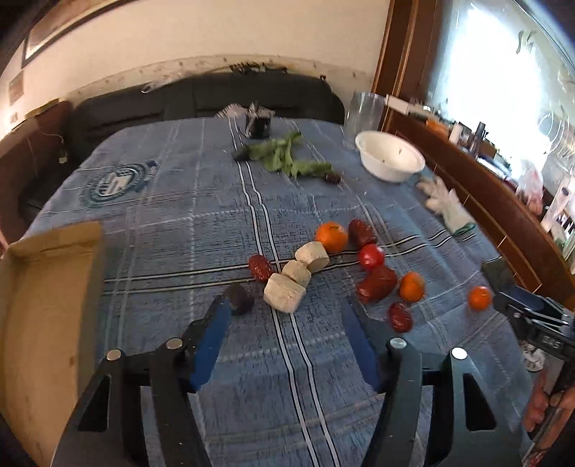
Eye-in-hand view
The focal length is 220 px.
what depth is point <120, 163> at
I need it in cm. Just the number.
33.6
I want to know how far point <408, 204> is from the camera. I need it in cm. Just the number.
34.2
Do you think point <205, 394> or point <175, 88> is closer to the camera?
point <205, 394>
